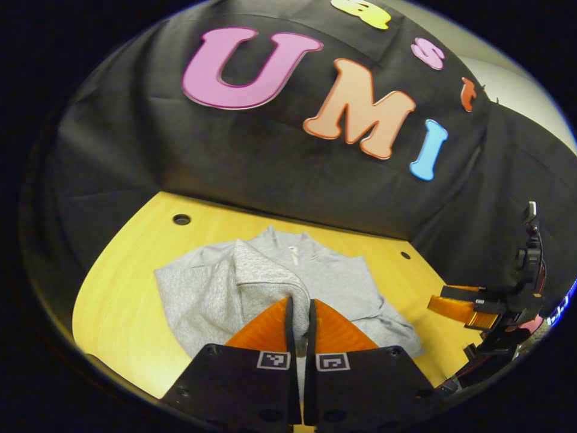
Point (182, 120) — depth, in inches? Looks like 15.0 inches.
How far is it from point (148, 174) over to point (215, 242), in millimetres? ~337 millimetres
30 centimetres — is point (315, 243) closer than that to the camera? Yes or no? No
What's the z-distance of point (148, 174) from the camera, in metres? Roughly 0.458 metres from the viewpoint.
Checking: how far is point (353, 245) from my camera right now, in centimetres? The depth is 61.3 centimetres.
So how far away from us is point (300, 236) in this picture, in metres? The depth is 0.545 metres.
